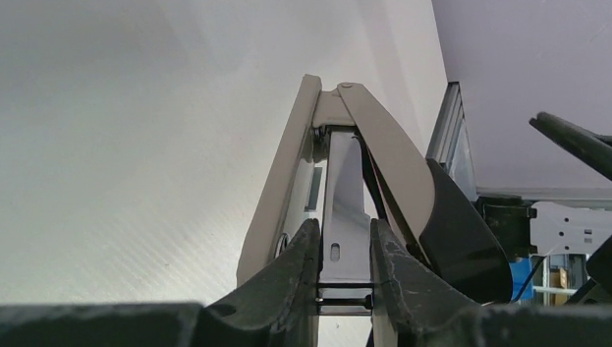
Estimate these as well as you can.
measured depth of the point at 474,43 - 721 millimeters.
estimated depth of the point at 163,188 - 220 millimeters.
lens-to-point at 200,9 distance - 243 millimeters.
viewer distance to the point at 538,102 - 746 millimeters.
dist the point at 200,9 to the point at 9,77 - 108 millimeters.
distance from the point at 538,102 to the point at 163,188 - 742 millimeters.
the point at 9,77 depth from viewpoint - 164 millimeters.
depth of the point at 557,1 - 622 millimeters.
